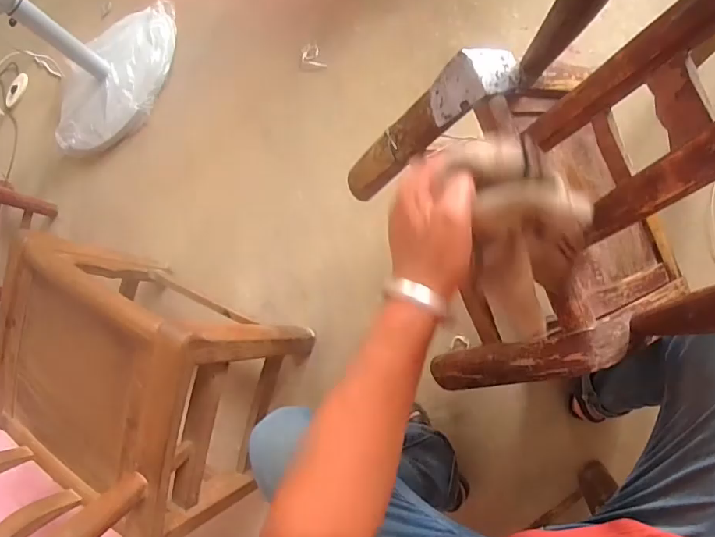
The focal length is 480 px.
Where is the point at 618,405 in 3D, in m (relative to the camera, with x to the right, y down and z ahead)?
(0.380, 0.205, 0.614)

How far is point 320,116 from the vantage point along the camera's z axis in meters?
0.982

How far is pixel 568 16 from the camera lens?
1.246ft

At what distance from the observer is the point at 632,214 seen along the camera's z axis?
0.322m

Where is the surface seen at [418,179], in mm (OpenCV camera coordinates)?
(45, -68, 360)

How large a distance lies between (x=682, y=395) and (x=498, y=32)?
0.843 m

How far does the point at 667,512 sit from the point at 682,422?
99 millimetres

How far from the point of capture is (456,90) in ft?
1.688

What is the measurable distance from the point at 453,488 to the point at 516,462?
19.3 centimetres

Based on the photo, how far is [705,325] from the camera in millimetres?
319

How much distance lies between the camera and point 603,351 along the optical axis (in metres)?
0.434

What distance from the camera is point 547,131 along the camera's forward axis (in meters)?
0.394

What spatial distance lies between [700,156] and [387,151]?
0.457 meters

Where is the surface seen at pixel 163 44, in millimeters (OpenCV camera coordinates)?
(-546, -567, 1084)

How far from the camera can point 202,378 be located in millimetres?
601

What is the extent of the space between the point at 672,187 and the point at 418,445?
1.829ft

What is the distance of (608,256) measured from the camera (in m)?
0.507
